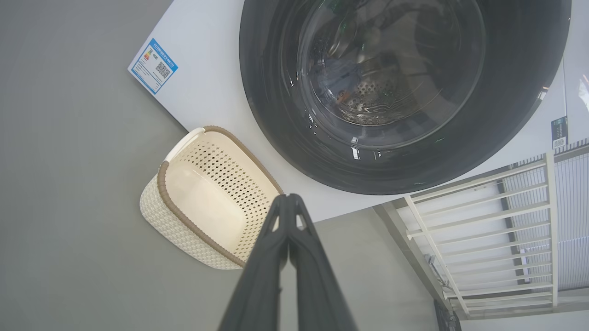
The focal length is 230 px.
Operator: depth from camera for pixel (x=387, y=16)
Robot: It's roughly 34.3 centimetres from the lens.
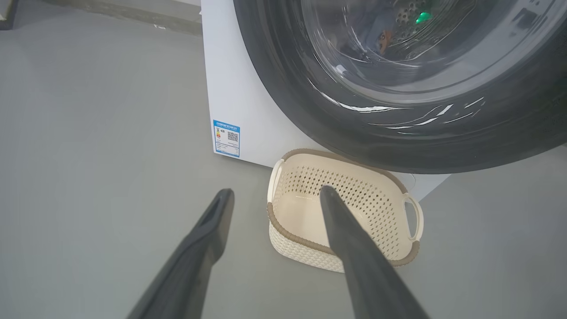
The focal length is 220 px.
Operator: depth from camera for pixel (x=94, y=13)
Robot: It's roughly 101.6 centimetres from the lens.
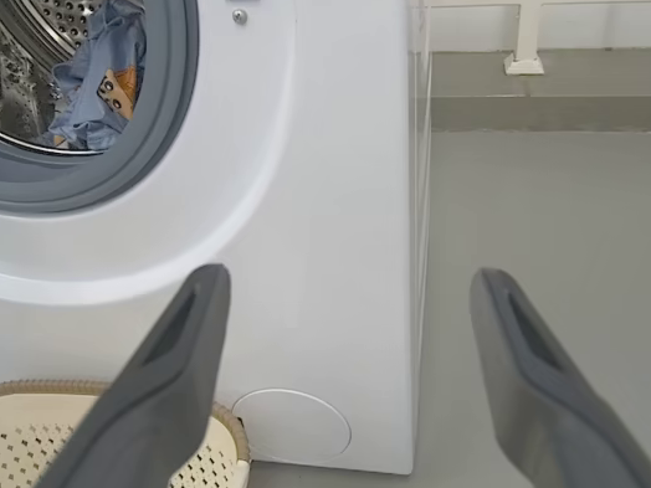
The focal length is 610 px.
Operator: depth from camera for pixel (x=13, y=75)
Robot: It's roughly 65.0 centimetres from the lens.
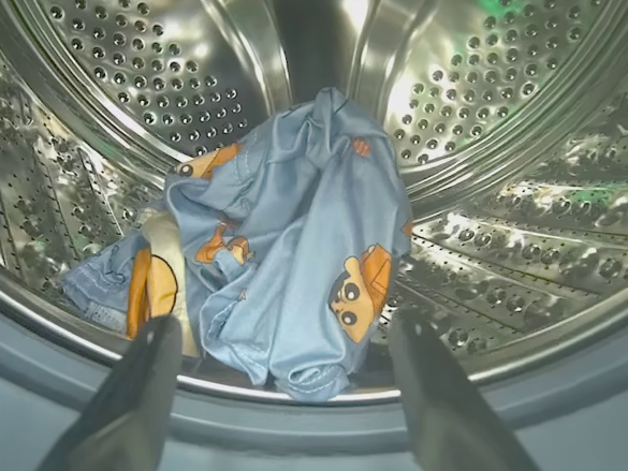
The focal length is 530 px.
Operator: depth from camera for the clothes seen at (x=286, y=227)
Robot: It's roughly 23.2 centimetres from the lens.
